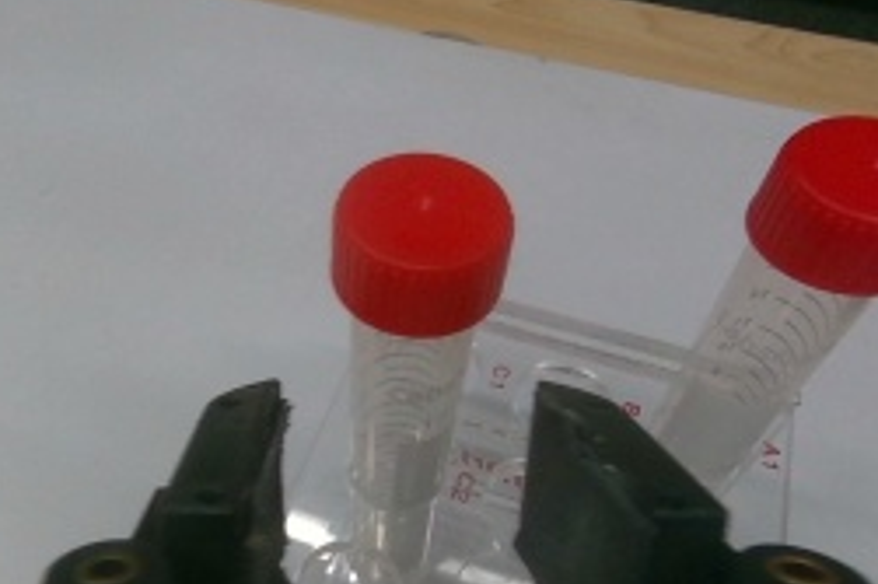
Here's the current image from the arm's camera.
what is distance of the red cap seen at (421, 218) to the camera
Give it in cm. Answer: 8.5 centimeters
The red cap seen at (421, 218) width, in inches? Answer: 0.8 inches
